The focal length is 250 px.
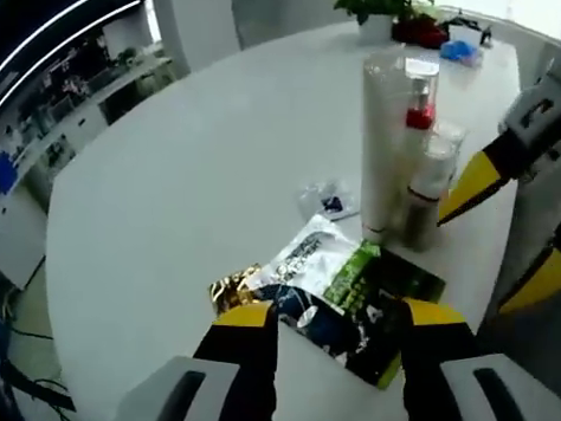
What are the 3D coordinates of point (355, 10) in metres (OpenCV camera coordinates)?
(0.242, -0.757, 0.692)

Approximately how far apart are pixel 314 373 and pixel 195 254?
0.189 meters

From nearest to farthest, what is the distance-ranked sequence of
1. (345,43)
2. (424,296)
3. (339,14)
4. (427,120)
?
1. (427,120)
2. (424,296)
3. (345,43)
4. (339,14)

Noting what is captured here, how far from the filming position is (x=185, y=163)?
430mm

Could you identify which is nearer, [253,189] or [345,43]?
[253,189]

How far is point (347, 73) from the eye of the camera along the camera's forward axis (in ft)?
1.863

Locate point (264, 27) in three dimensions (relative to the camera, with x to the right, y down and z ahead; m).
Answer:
(-0.312, -2.203, 2.482)

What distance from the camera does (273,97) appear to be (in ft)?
1.759

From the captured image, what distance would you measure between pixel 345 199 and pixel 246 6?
3.253 m

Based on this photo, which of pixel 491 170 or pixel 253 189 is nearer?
pixel 491 170

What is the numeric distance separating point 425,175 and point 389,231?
0.076 meters

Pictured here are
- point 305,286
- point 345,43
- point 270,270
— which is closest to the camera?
point 305,286

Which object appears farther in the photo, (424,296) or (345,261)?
(345,261)

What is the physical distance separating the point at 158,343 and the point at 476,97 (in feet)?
2.366

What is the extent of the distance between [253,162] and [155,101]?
696 mm

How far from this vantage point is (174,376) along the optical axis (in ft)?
0.185

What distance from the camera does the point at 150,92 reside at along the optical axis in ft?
8.714

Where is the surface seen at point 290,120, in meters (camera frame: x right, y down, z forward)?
(0.015, -0.168, 0.447)

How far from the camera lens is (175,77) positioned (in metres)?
2.130

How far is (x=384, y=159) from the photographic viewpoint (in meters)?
0.155

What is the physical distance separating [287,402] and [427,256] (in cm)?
19.4

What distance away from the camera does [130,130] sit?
0.659 metres

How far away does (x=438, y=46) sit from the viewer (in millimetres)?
649
